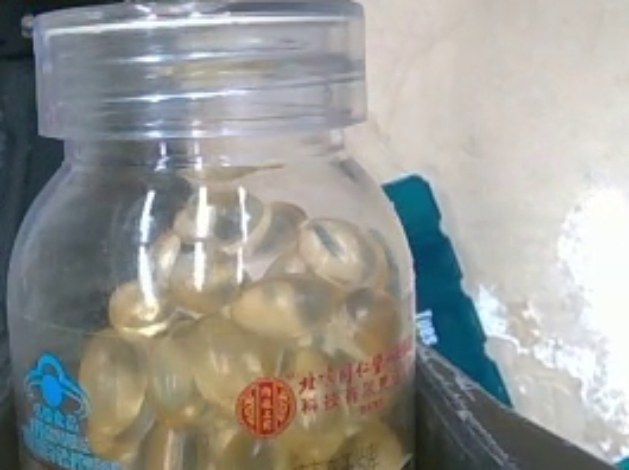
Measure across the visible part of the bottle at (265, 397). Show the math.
True span ≈ 4.6 cm
Edges: (18, 399), (412, 396)
Span in pixels = √((412 − 18)² + (399 − 396)²) = 394 px
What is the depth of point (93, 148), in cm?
10.4
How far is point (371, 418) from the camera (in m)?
0.104
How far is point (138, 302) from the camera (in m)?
0.099
